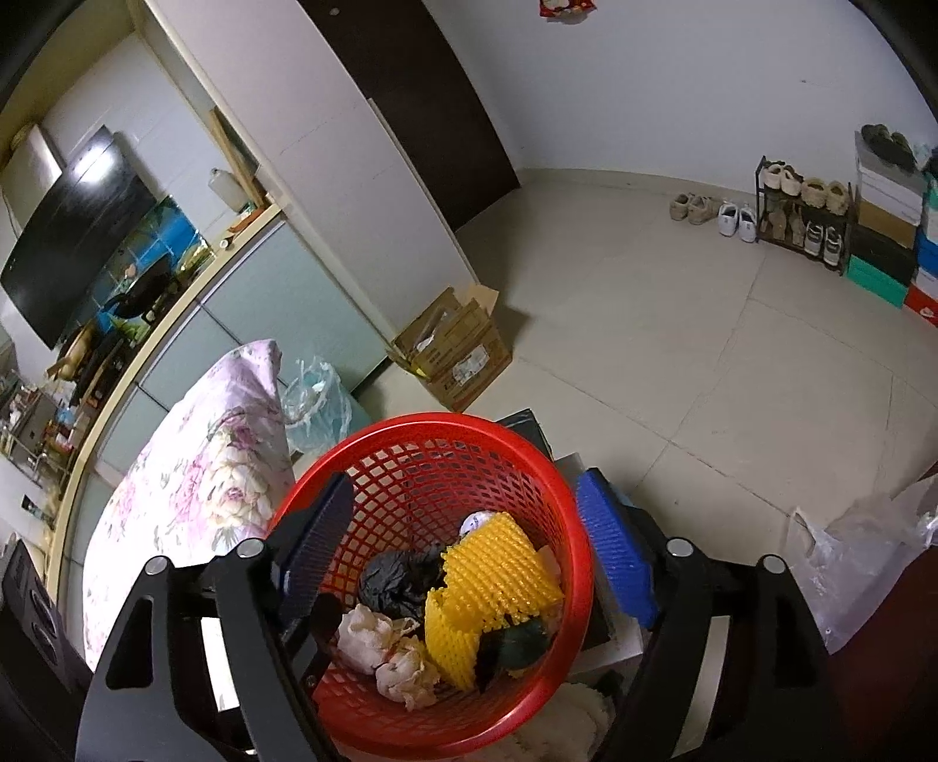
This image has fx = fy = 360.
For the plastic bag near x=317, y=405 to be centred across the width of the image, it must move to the right.
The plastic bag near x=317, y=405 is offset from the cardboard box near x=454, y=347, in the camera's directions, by 0.41 m left, 0.16 m down and 0.01 m forward.
